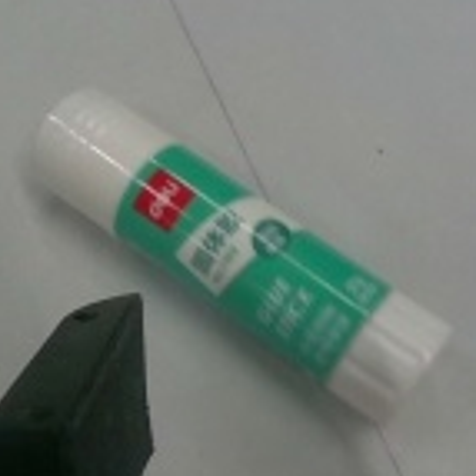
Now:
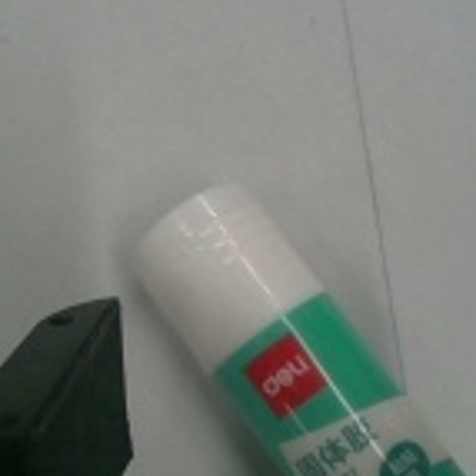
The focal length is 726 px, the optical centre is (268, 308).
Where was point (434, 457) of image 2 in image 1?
[293, 227]
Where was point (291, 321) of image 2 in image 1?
[158, 162]
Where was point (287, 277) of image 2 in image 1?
[148, 137]
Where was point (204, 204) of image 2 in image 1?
[72, 105]
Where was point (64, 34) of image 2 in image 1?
out of view
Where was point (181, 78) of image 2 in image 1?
[44, 57]
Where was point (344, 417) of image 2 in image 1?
[215, 215]
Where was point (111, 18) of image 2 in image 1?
out of view
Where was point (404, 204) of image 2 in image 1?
[242, 99]
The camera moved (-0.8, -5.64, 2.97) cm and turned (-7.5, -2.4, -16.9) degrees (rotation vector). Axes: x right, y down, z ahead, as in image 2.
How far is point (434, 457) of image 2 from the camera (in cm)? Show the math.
Match in image 1: (293, 227)
Lens distortion: small
Without the rotation = (293, 227) rotated by (7.5, 2.4, 16.9) degrees = (361, 145)
Shift in y = 145 - 457 = -312 px
Pixels from centre = 145 - 308 = -163 px
Depth = (focal length * move down - pixels from centre * move ahead) / shift = (726 * (-5.64) - (-163) * 2.97) / (-312) = (-4094.64 - (-484.11)) / (-312) = -3610.53 / (-312) = 11.6 cm
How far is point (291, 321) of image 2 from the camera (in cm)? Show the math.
Match in image 1: (158, 162)
Lens distortion: small
Without the rotation = (158, 162) rotated by (7.5, 2.4, 16.9) degrees = (248, 40)
Shift in y = 40 - 321 = -281 px
Pixels from centre = 40 - 308 = -268 px
Depth = (focal length * move down - pixels from centre * move ahead) / shift = (726 * (-5.64) - (-268) * 2.97) / (-281) = (-4094.64 - (-795.96)) / (-281) = -3298.68 / (-281) = 11.7 cm
